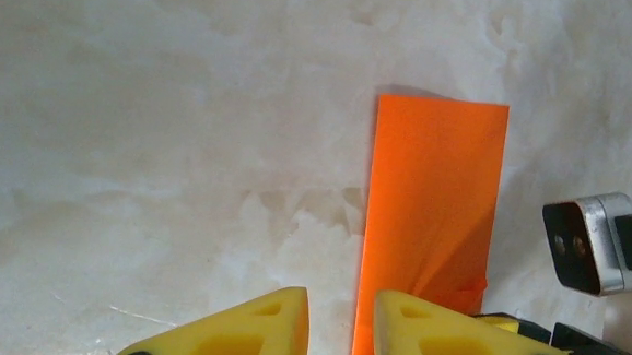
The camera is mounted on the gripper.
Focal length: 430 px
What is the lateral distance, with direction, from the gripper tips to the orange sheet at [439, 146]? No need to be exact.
5cm right

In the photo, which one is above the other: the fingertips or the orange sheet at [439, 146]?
the orange sheet at [439, 146]

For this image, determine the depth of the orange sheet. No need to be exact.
about 20cm

